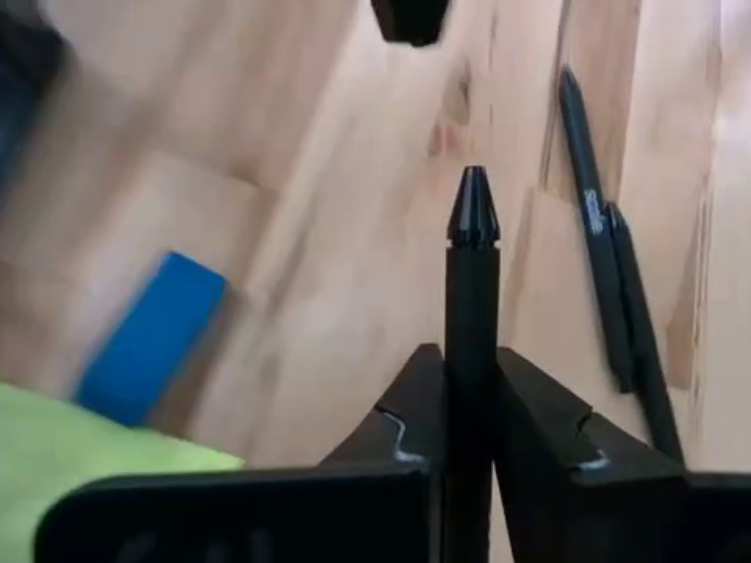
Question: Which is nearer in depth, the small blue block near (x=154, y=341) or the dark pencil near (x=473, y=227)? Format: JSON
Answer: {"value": "dark pencil"}

